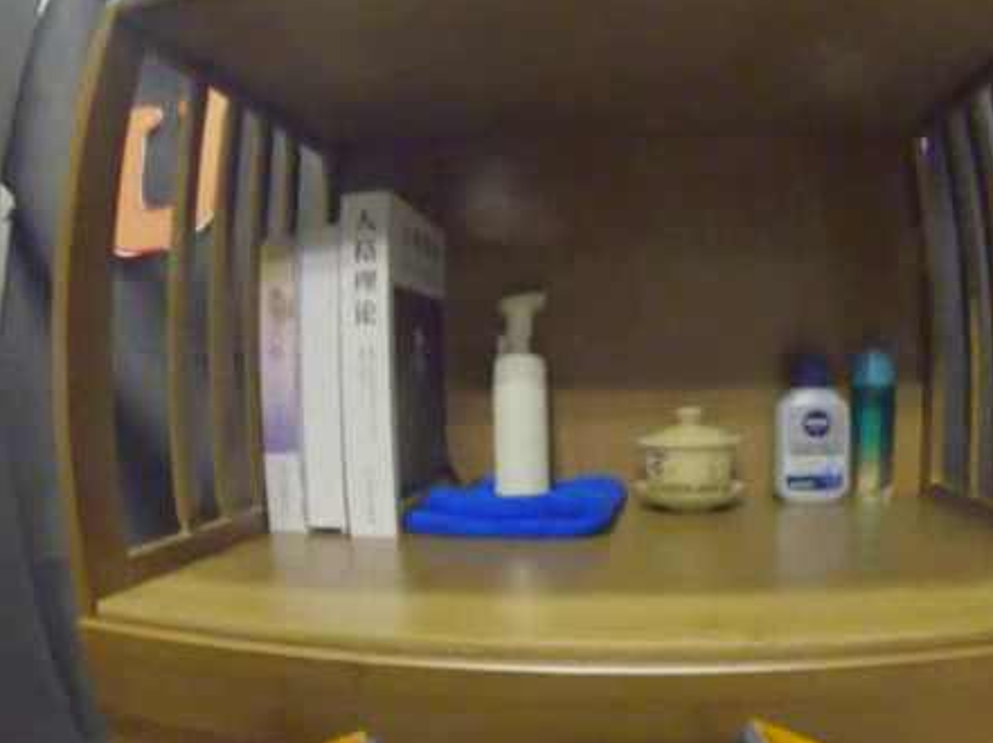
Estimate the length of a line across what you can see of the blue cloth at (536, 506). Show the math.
Real size: about 14.0 cm
Edges: (417, 506), (620, 506)
Size in the image = 620 - 417 = 203 px
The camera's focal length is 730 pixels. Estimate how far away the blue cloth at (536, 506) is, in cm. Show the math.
Distance = focal length * real size / size in the image = 730 * 14.0 / 203 = 50.3 cm
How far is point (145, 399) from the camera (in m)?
0.913
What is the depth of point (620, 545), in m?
0.449
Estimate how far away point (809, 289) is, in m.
0.584
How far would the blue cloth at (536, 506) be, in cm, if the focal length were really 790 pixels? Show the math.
Distance = focal length * real size / size in the image = 790 * 14.0 / 203 = 54.5 cm
